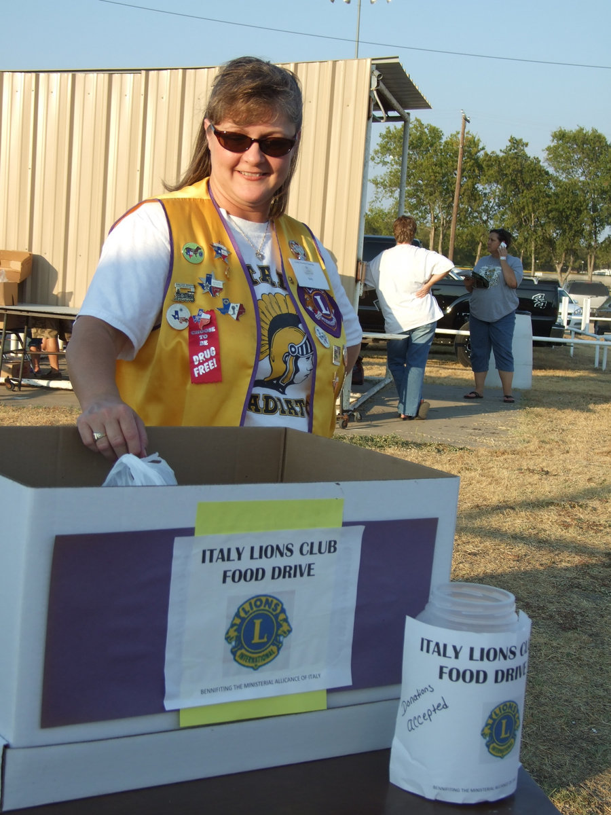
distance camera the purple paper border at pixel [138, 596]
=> About 151.9 centimetres from the camera.
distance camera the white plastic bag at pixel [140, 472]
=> About 169.4 centimetres from the camera.
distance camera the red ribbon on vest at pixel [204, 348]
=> About 222.0 centimetres from the camera.
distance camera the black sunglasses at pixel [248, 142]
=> About 234.0 centimetres from the camera.
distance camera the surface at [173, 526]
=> About 151.9 centimetres from the camera.
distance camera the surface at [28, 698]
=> About 148.2 centimetres from the camera.
